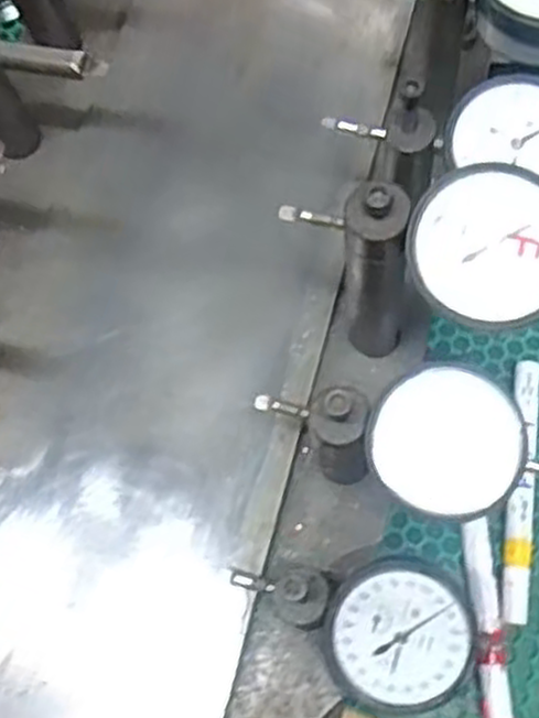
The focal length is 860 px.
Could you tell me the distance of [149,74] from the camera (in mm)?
452

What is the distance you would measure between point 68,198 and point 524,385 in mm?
271

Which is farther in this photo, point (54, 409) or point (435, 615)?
point (54, 409)

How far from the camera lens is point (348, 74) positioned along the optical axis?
1.429 feet

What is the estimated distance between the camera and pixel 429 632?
315 millimetres

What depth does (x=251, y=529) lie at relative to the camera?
368 millimetres

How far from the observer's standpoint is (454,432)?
29.8cm

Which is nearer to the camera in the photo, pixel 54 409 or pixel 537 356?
pixel 54 409

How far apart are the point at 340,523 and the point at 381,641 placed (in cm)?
6.3

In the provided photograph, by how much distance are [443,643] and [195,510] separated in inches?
4.70

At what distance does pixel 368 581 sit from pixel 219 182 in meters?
0.21

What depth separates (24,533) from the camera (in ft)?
1.25

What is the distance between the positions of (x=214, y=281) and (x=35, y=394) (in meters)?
0.10

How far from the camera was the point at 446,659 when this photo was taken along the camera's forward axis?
31.3 cm

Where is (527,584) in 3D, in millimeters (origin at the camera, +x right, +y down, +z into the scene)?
(142, 123, 461)

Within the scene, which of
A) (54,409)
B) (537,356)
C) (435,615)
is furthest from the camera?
(537,356)

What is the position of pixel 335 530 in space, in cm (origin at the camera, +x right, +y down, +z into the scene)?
(2.9, 7.4, 37.0)

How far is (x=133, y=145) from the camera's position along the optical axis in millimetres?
438

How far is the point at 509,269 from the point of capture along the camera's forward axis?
27.4 cm

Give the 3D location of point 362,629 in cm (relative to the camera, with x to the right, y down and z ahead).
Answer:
(3.5, 10.1, 32.0)

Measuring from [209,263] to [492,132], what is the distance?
146 millimetres

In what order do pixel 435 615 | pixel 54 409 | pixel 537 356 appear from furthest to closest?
1. pixel 537 356
2. pixel 54 409
3. pixel 435 615
